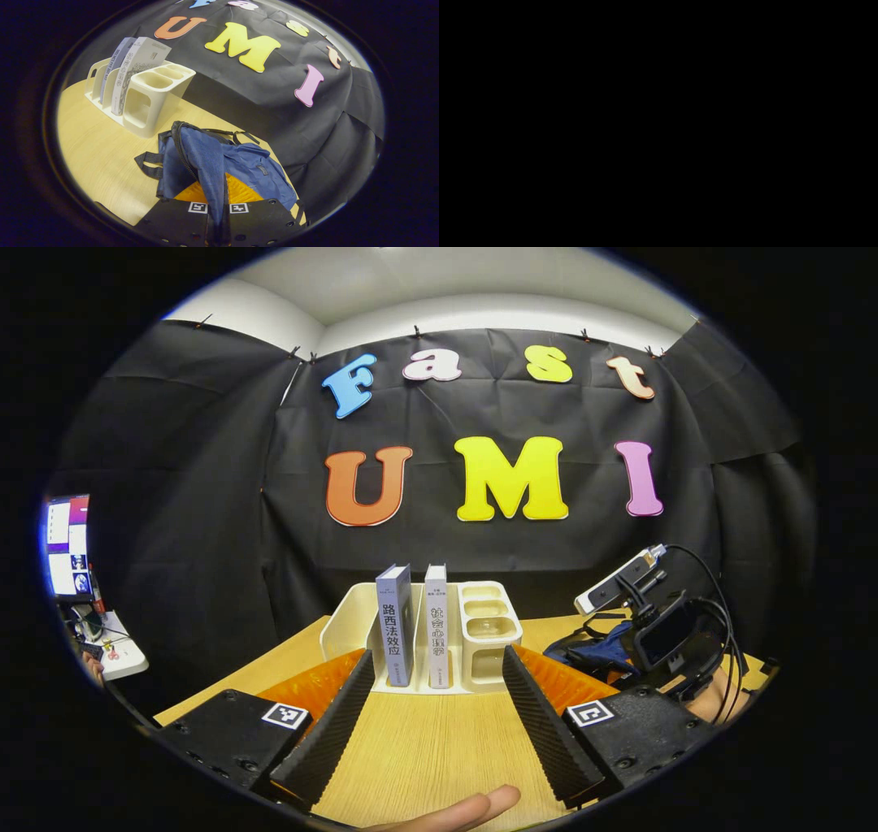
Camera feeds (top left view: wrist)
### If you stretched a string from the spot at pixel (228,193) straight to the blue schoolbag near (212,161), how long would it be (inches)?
1.8 in.

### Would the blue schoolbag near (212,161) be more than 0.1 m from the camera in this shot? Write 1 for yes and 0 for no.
1

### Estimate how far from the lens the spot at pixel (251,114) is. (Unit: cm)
59.8 cm.

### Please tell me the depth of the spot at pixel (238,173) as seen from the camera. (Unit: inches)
9.5 in.

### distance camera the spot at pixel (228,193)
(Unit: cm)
9.4 cm.

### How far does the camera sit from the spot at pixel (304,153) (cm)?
62.4 cm.

